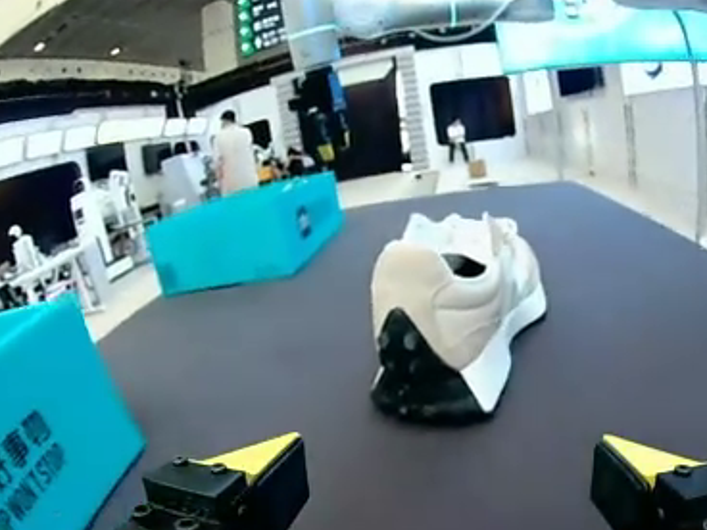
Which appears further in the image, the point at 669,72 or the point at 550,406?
the point at 669,72

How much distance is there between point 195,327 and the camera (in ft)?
1.816

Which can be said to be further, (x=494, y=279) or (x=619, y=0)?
(x=619, y=0)

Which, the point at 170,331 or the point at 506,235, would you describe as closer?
the point at 506,235

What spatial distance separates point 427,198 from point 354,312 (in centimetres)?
74.9

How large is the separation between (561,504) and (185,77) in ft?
27.725

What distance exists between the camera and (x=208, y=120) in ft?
23.525

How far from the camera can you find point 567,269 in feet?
1.507

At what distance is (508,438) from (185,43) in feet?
27.340

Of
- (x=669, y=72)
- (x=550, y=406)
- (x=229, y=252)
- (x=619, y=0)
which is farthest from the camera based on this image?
(x=669, y=72)

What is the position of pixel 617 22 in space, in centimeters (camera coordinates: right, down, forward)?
(93.6, -97.8, 111.5)

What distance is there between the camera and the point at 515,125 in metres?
6.212

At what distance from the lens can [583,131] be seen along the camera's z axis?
511.6 centimetres

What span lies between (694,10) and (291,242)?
2.521ft

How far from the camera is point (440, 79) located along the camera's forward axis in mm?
6151

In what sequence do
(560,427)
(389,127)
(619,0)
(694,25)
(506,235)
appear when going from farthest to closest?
(389,127), (694,25), (619,0), (506,235), (560,427)

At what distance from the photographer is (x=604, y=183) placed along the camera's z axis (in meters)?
4.700

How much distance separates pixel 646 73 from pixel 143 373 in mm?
4913

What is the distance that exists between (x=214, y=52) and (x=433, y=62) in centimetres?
401.4

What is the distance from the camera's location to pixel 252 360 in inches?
16.37

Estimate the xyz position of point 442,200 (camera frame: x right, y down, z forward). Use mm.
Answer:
(241, -178, 1090)

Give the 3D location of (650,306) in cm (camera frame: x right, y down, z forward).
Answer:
(29.2, 3.9, 32.4)

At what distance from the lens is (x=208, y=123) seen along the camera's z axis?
23.694 feet
